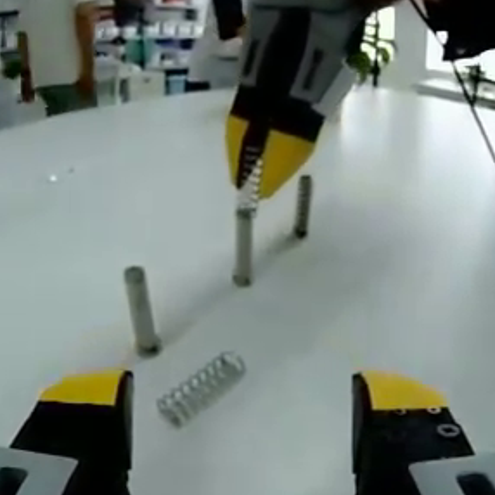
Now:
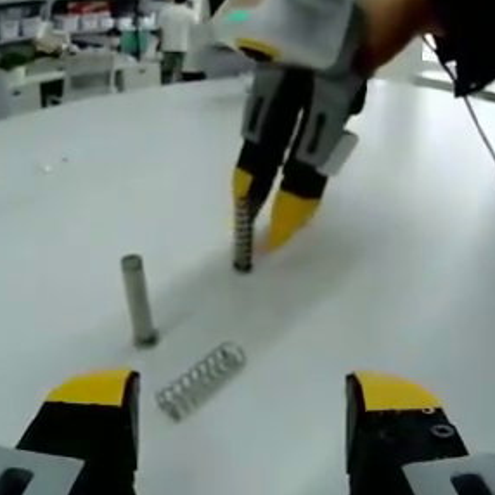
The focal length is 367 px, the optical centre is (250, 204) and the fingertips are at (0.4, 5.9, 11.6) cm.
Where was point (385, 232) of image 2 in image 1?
[387, 242]
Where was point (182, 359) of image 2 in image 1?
[183, 367]
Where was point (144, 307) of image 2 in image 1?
[146, 316]
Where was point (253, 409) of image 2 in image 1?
[253, 417]
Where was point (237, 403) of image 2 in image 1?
[239, 411]
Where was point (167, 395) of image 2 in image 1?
[167, 402]
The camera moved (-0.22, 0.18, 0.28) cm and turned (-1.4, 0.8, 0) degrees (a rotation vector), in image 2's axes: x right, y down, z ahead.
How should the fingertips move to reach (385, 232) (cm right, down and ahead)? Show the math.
Same point in image 1: (387, 242)
Lens distortion: small
Corrected for the turn = (387, 242) rotated by (1.4, -0.8, 0) degrees = (381, 233)
Parallax in x = 381 - 385 = -4 px, too small to triangulate
Depth ~ 33.2 cm
Right of the camera ~ 12.8 cm
Down from the camera ~ 2.7 cm
From the fingertips = (right, down, depth) - fingertips = (12.8, 2.7, 33.2) - (0.4, 5.9, 11.6) = (12.4, -3.2, 21.6) cm
Between the fingers? no
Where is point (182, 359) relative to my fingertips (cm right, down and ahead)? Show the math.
Same point in image 1: (183, 367)
Lens distortion: too large to triangulate
Depth ~ 19.5 cm
Right of the camera ~ -3.9 cm
Down from the camera ~ 8.9 cm
From the fingertips = (right, down, depth) - fingertips = (-3.9, 8.9, 19.5) - (0.4, 5.9, 11.6) = (-4.3, 3.0, 7.9) cm
Between the fingers? no
